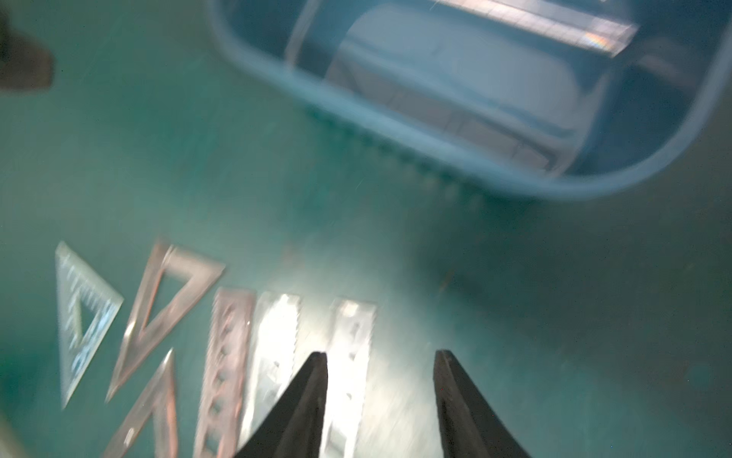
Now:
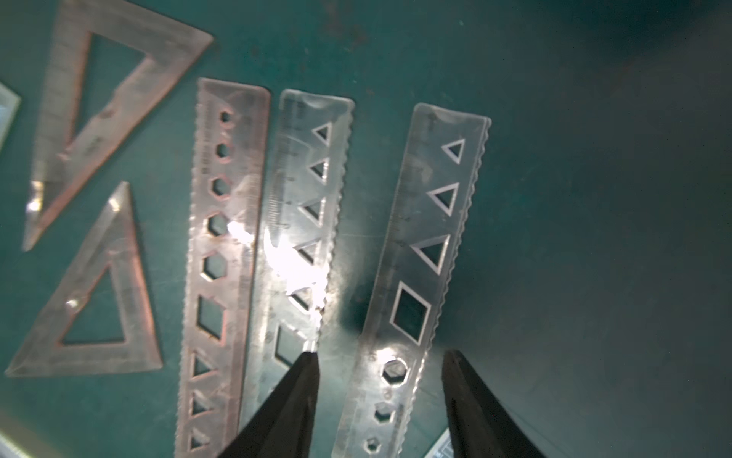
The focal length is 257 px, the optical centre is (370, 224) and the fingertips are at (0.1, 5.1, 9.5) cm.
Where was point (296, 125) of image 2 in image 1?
[268, 311]
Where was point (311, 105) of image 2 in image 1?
[276, 300]
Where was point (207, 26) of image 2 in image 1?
[225, 259]
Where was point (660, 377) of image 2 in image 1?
out of view
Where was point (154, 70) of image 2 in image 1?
[196, 283]
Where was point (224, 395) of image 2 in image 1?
out of view
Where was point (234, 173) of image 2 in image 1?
[232, 342]
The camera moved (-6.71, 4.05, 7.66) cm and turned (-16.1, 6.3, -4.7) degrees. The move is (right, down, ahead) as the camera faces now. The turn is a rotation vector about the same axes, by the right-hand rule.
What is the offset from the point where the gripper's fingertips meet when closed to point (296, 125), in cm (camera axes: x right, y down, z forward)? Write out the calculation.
Same point in image 1: (268, 311)
Lens distortion: small, but non-square pixels can throw off triangulation
Depth ≈ 11.3 cm
Right of the camera ≈ -3.3 cm
Down from the camera ≈ -4.1 cm
Offset = (right, down, depth) - fingertips = (-3.3, -4.1, 11.3) - (0.1, 5.1, 9.5) = (-3.4, -9.2, 1.8) cm
Between the fingers? no
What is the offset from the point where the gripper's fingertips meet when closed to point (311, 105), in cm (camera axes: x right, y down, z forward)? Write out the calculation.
Same point in image 1: (276, 300)
Lens distortion: small, but non-square pixels can throw off triangulation
Depth ≈ 11.2 cm
Right of the camera ≈ -2.6 cm
Down from the camera ≈ -4.8 cm
Offset = (right, down, depth) - fingertips = (-2.6, -4.8, 11.2) - (0.1, 5.1, 9.5) = (-2.7, -9.9, 1.7) cm
Between the fingers? no
